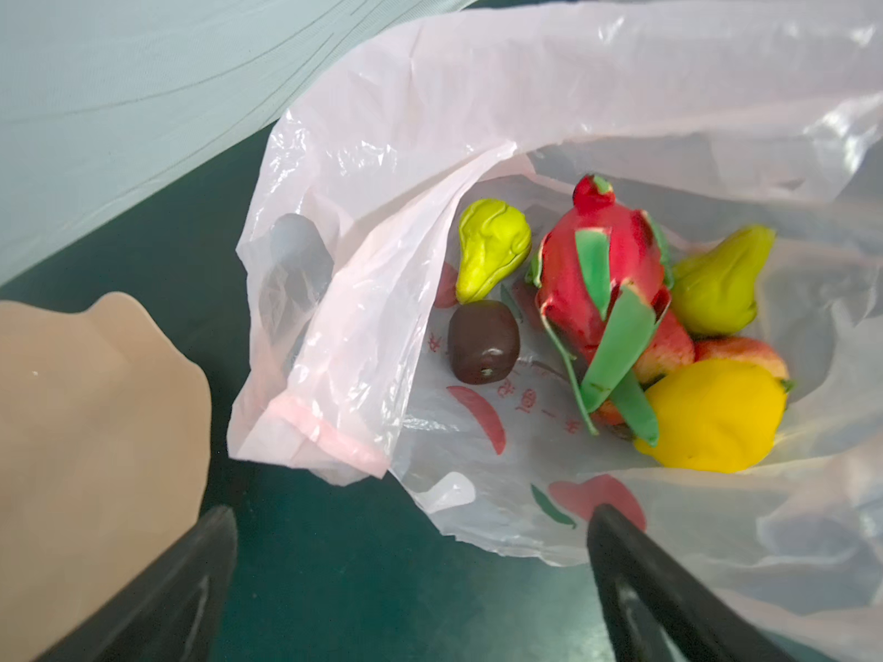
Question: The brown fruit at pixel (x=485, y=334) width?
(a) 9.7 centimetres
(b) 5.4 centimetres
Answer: (b) 5.4 centimetres

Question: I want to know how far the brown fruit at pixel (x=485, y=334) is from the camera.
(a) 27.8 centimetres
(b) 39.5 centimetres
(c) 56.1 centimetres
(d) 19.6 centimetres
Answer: (a) 27.8 centimetres

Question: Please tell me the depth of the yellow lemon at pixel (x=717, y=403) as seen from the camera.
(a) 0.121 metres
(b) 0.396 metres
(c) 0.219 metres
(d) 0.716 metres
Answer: (c) 0.219 metres

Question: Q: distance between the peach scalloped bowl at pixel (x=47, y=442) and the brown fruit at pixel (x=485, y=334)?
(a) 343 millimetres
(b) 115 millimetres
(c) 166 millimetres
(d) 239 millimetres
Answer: (a) 343 millimetres

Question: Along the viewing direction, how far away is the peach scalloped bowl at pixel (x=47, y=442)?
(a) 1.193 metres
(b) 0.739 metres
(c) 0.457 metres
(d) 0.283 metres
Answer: (d) 0.283 metres

